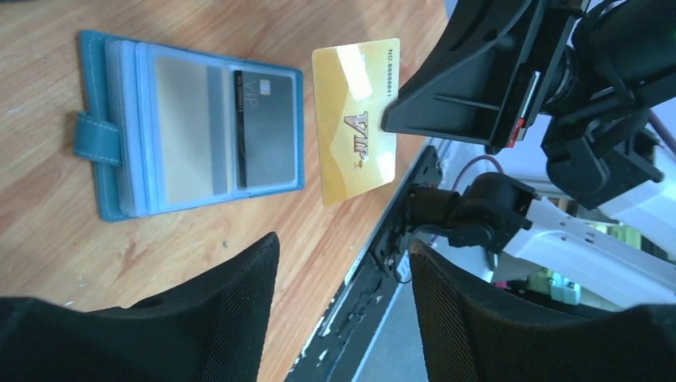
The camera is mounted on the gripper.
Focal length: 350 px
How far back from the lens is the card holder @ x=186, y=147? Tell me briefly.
Roughly 212 mm.
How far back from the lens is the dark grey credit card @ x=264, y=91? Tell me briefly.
Roughly 264 mm.
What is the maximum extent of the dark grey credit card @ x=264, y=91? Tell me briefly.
Around 86 mm, longest side.
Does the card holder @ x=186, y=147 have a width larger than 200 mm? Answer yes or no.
no
